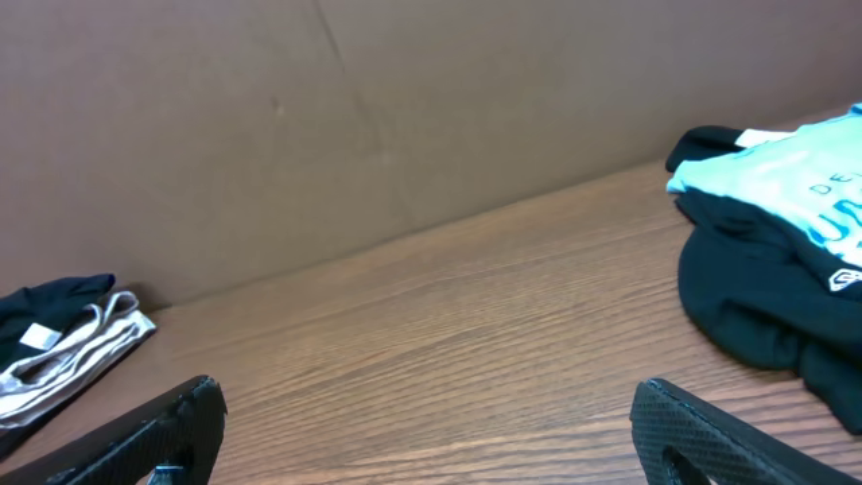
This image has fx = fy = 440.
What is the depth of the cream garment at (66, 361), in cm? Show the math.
True size ≈ 6.3 cm
Edge pixels: (55, 346), (85, 385)
Size in the image = √((85 - 55)² + (385 - 346)²) = 49 px
Depth = focal length · true size / size in the image = 440 · 6.3 / 49 = 56.6 cm
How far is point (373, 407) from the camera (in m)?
0.367
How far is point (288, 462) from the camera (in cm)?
34.5
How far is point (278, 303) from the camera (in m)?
0.609
